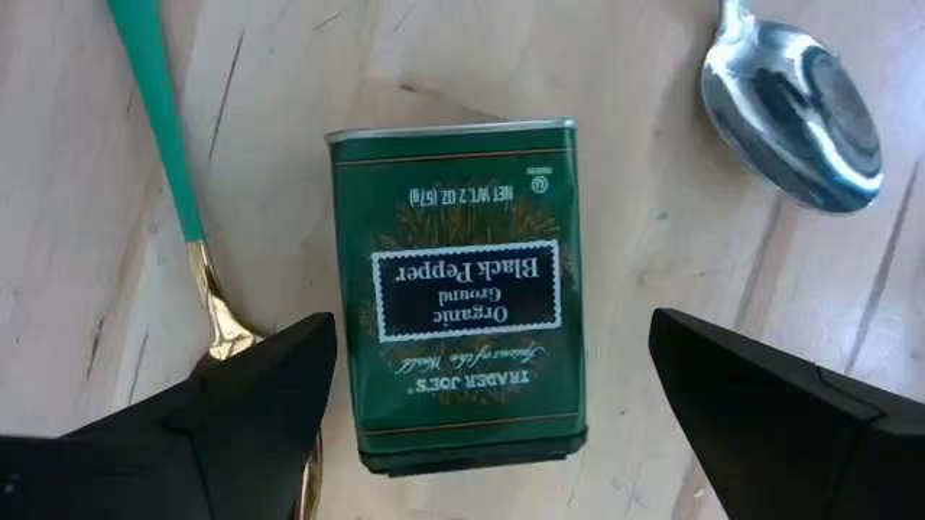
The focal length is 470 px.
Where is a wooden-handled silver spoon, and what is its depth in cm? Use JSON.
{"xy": [795, 100], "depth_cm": 12.6}
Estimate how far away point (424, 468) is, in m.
0.11
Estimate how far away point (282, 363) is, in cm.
7.9
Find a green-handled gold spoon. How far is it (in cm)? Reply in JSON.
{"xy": [159, 130], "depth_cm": 12.6}
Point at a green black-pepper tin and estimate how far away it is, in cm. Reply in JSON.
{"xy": [460, 295], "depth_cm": 10.9}
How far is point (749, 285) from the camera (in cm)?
14.9
